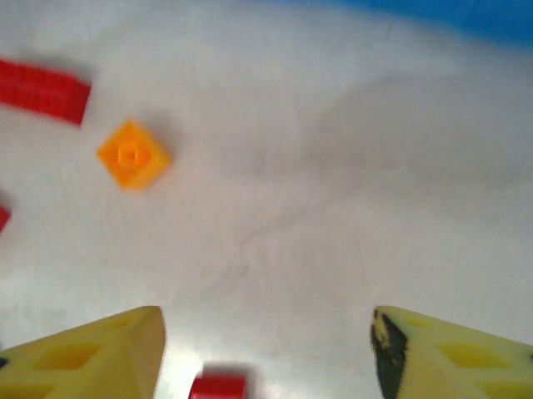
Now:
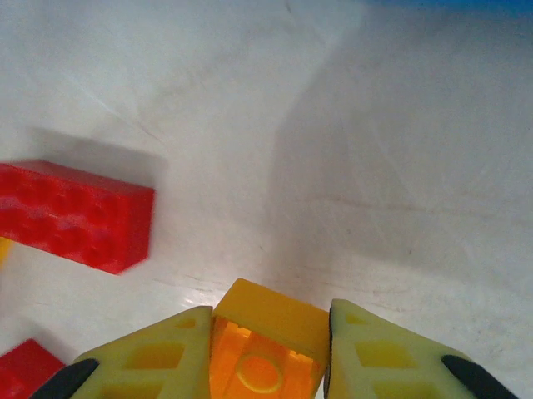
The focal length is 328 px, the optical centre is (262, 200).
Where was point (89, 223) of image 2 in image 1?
[47, 88]
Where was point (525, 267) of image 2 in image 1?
[272, 119]
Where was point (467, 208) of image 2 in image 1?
[247, 90]
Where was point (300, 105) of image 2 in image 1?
[173, 41]
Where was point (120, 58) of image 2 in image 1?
[83, 14]
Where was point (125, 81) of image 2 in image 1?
[84, 26]
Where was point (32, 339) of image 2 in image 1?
out of view
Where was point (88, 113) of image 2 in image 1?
[58, 42]
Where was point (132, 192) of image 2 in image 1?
[76, 78]
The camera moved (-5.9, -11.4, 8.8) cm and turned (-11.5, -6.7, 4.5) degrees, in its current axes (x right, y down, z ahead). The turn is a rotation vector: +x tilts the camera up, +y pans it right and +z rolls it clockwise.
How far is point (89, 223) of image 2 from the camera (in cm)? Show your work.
Match in image 1: (47, 88)
Lens distortion: small
With the camera's turn undone = (47, 88) rotated by (11.5, 6.7, -4.5) degrees = (72, 36)
Shift in y = 36 - 223 = -187 px
Pixels from centre = 36 - 200 = -164 px
Depth = (focal length × move down - pixels from centre × move ahead) / shift = (328 × (-11.4) - (-164) × 8.8) / (-187) = (-3739.2 - (-1443.2)) / (-187) = -2296 / (-187) = 12.3 cm
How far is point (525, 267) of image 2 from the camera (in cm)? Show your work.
Match in image 1: (272, 119)
Lens distortion: small
With the camera's turn undone = (272, 119) rotated by (11.5, 6.7, -4.5) degrees = (303, 41)
Shift in y = 41 - 267 = -226 px
Pixels from centre = 41 - 200 = -159 px
Depth = (focal length × move down - pixels from centre × move ahead) / shift = (328 × (-11.4) - (-159) × 8.8) / (-226) = (-3739.2 - (-1399.2)) / (-226) = -2340 / (-226) = 10.4 cm
